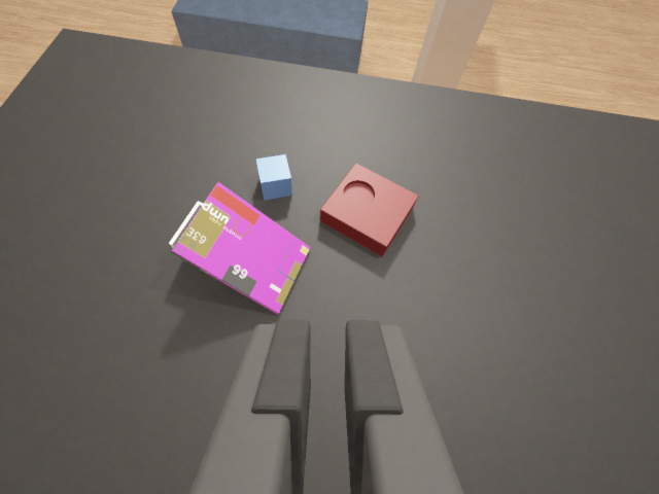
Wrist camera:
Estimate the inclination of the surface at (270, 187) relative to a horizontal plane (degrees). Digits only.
90
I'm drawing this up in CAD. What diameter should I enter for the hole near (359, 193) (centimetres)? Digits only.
3.2
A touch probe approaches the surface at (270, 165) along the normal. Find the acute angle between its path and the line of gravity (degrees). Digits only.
0
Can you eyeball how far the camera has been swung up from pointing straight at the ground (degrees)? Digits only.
26
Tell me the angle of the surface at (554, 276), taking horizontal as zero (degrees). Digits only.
0
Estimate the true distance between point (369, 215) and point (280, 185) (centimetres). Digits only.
9.5
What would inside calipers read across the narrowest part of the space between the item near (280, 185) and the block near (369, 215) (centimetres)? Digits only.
4.2
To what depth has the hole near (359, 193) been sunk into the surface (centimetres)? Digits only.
0.5
